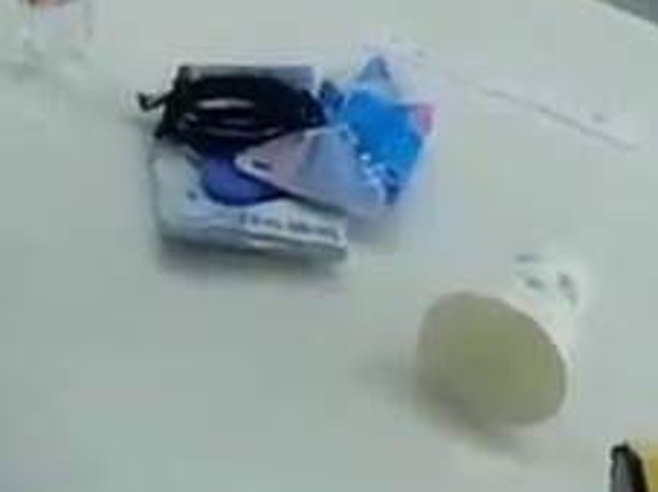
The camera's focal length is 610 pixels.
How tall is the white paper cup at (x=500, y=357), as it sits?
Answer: 6.3 cm
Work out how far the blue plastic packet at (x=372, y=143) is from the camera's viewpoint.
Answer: 39.8 cm
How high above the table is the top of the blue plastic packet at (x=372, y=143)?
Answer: 5.2 cm
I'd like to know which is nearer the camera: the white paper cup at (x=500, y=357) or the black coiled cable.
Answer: the white paper cup
